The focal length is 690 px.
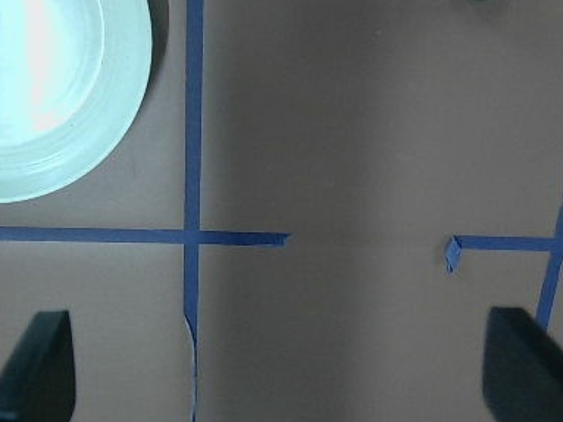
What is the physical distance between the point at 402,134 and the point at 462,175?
48 mm

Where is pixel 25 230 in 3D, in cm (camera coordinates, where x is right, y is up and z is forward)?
(-16.5, -1.3, 43.4)

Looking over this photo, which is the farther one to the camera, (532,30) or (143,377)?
(143,377)

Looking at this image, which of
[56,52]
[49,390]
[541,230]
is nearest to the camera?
[49,390]

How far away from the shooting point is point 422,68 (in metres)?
0.409

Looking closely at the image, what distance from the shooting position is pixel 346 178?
1.427 ft

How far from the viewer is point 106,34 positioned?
37.7 cm

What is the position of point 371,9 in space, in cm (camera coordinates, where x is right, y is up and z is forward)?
(5.1, 11.5, 39.2)

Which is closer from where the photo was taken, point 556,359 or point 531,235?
point 556,359

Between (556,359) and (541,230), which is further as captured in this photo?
(541,230)

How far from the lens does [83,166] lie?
15.62 inches

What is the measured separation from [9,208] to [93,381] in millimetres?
142

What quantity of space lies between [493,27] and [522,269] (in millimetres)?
165

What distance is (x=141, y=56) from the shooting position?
37.5 cm

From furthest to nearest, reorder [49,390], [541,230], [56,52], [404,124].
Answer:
1. [541,230]
2. [404,124]
3. [56,52]
4. [49,390]

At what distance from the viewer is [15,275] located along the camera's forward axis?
0.448 m

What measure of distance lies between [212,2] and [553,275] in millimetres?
287

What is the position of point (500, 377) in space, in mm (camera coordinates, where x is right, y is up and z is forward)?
(43, -33, 143)

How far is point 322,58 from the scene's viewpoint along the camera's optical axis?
1.318ft

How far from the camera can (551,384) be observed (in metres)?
0.120

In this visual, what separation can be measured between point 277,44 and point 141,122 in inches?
3.70

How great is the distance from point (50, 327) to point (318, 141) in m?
0.306

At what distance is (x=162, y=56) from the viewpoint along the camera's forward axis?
39.3 centimetres
